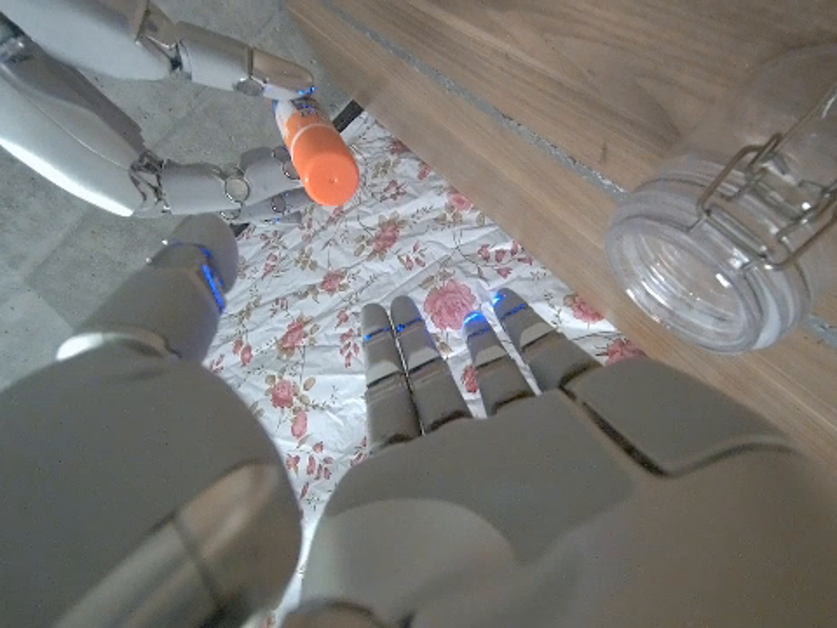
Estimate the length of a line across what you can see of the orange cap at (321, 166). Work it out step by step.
Physical size ~ 2.4 cm
Edges: (301, 177), (349, 153)
Size in the image = sqrt((349 - 301)**2 + (177 - 153)**2) = 54 px
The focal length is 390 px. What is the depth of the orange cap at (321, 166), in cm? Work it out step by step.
Depth = focal length * physical size / size in the image = 390 * 2.4 / 54 = 17.3 cm
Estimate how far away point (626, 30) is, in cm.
20.2
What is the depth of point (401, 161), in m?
0.768
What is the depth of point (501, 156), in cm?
43.2
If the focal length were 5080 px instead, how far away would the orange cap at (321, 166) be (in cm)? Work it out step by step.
Depth = focal length * physical size / size in the image = 5080 * 2.4 / 54 = 225.8 cm
